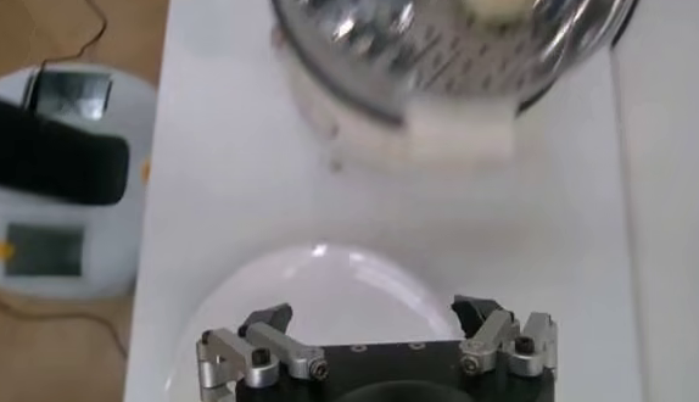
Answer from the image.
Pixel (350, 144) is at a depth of 451 millimeters.
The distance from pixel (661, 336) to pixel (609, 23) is 372 millimeters.
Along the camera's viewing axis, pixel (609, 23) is 314 millimeters out.
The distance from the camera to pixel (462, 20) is 372 millimeters.
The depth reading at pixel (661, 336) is 461 millimeters.
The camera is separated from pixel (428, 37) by 365 millimeters.
